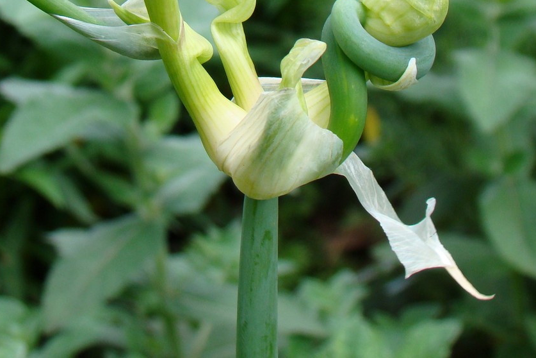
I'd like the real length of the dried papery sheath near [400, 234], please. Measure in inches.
About 2 inches.
